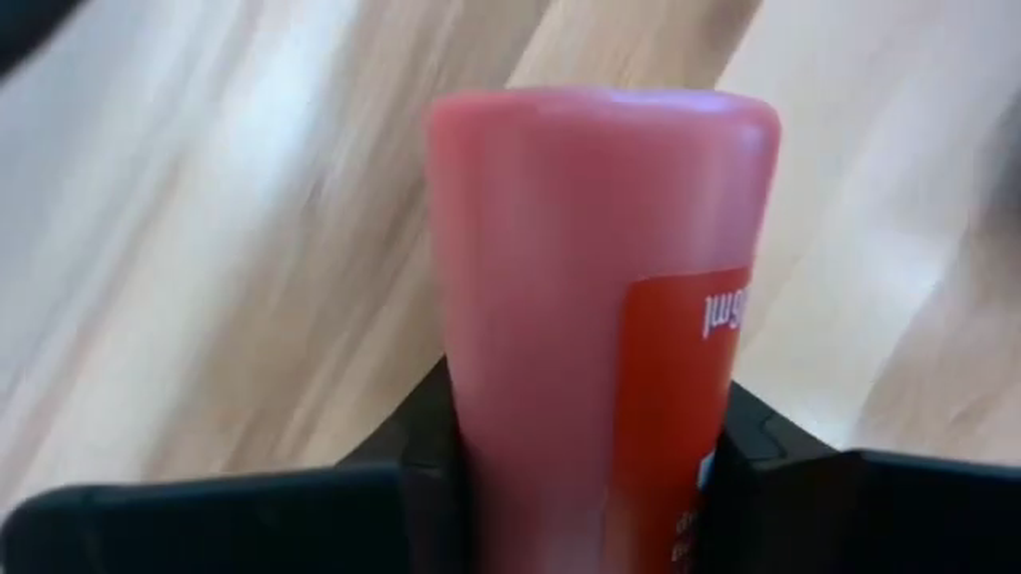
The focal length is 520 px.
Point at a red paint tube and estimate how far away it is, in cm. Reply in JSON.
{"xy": [599, 319], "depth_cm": 6.2}
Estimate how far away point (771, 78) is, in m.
0.131
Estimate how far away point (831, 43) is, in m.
0.133
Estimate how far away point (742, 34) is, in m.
0.128
